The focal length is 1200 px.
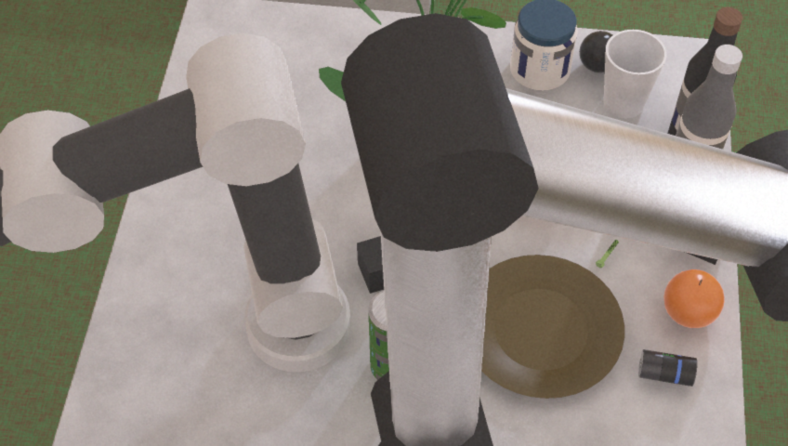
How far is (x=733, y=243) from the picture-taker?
0.89 m

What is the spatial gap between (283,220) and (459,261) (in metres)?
0.36

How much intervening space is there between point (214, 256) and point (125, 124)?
1.335 feet

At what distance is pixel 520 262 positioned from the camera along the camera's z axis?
1.46 m

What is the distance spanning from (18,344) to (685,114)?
1.46 meters

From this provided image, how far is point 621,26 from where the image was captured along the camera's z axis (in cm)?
282.8

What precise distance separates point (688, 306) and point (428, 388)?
1.568ft

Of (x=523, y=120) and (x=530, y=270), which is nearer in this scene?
(x=523, y=120)

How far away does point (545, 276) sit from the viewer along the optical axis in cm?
145.0

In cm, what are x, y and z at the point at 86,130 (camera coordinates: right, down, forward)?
(-28.7, -8.6, 112.0)

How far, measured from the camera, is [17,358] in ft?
7.63

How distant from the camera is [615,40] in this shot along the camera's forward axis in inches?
61.32

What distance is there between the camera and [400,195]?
74.0 centimetres

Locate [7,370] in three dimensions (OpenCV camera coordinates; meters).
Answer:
(-0.745, 0.284, 2.311)

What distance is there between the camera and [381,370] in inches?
53.11

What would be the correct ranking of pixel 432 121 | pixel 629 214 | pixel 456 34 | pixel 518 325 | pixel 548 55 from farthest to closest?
pixel 548 55, pixel 518 325, pixel 629 214, pixel 456 34, pixel 432 121

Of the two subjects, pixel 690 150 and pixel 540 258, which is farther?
pixel 540 258
